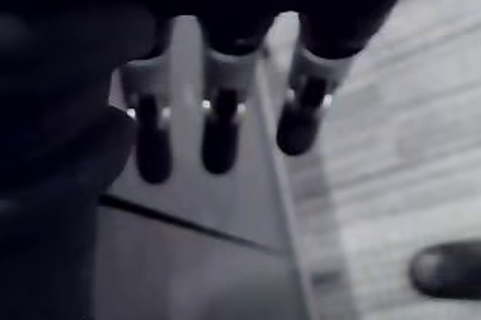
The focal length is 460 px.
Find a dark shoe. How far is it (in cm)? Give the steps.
Pixel: (469, 268)
Opposite edges: (469, 241), (469, 299)
Span in the image = 299 - 241 = 58 px
Actual span ≈ 6.6 cm
Distance from the camera = focal length · actual span / span in the image = 460 · 6.6 / 58 = 52.3 cm
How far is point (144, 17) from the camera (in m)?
0.065
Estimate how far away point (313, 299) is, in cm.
60.9
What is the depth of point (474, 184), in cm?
52.6
